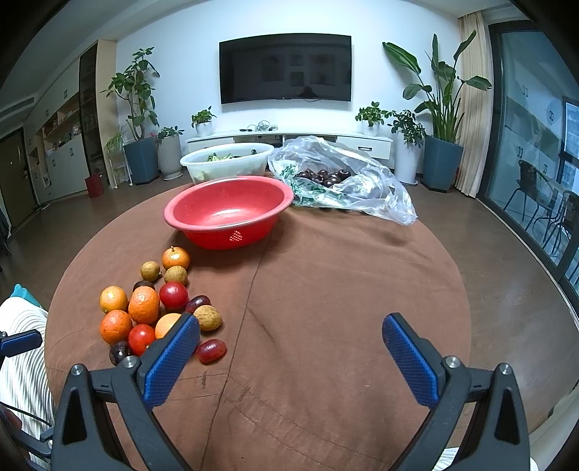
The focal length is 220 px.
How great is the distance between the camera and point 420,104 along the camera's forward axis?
1.561 metres

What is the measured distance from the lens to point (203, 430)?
10.8cm

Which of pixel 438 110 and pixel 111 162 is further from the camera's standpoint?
pixel 111 162

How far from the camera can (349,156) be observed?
392mm

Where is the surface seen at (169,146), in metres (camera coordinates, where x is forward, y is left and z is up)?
(1.969, 1.318, 1.150)

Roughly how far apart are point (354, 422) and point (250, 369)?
0.293 ft

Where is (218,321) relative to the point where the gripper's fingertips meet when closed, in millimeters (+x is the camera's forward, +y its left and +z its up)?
(55, 66, -26)

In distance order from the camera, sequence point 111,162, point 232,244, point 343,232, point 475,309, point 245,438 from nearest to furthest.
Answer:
point 245,438 < point 232,244 < point 343,232 < point 475,309 < point 111,162

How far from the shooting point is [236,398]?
0.133 metres

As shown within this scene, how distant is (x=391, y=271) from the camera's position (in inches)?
9.70

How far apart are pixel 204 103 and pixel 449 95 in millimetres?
2446

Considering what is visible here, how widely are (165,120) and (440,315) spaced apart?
9.355 feet

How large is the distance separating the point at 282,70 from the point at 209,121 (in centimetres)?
91.9

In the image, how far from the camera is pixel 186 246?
0.955 feet

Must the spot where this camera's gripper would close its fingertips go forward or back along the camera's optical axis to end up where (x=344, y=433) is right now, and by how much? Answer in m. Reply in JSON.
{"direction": "back", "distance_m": 0.020}

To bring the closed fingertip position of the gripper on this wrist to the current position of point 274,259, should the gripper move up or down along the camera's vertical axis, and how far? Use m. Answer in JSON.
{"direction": "up", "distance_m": 0.027}

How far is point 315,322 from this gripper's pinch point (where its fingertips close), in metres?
0.073

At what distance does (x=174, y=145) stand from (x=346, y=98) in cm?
187.9

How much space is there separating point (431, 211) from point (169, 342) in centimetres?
178.3

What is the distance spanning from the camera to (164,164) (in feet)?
6.858

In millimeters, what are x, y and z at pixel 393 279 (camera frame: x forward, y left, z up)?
(234, -118, -32)

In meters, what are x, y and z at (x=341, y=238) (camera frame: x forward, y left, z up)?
(0.305, -0.071, 0.018)

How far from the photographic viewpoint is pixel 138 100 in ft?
5.533

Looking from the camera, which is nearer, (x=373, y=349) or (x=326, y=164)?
(x=373, y=349)

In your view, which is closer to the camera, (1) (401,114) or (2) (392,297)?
(2) (392,297)

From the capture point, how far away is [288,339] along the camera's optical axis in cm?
17.9

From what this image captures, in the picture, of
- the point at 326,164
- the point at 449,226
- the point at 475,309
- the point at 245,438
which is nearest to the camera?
the point at 245,438
